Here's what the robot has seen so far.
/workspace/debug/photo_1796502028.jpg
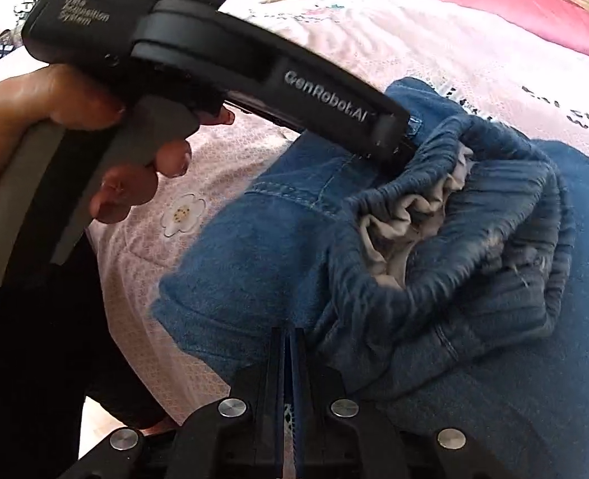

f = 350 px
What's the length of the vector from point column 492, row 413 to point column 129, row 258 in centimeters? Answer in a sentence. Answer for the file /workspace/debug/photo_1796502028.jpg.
Measured in 3D, the distance from point column 492, row 413 to point column 129, row 258 is 22.7 centimeters.
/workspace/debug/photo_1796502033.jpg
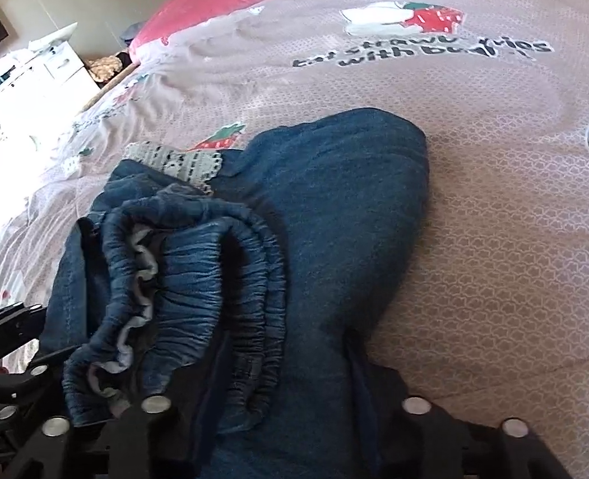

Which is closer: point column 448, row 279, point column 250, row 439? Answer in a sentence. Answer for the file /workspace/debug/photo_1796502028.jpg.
Between point column 448, row 279 and point column 250, row 439, the one that comes first in depth is point column 250, row 439.
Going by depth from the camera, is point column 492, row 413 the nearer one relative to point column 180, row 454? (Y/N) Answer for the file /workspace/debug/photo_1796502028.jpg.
N
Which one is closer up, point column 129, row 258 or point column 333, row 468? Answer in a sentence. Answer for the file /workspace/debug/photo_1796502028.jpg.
Comparing how far point column 129, row 258 and point column 333, row 468 are from the camera, the nearer is point column 333, row 468.
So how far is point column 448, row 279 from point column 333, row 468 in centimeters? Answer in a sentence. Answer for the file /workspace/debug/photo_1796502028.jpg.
distance from point column 448, row 279 to point column 333, row 468 is roughly 7.6 centimeters
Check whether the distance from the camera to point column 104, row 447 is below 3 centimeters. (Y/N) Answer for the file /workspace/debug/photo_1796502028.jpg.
N
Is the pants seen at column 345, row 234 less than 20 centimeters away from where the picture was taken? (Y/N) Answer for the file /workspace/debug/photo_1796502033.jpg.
Y
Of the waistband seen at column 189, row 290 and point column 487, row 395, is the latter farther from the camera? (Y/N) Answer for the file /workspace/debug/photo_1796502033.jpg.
N
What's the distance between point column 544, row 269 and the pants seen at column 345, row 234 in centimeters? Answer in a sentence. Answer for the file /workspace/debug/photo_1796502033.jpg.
Taking depth into account, point column 544, row 269 and the pants seen at column 345, row 234 are 7.7 centimeters apart.
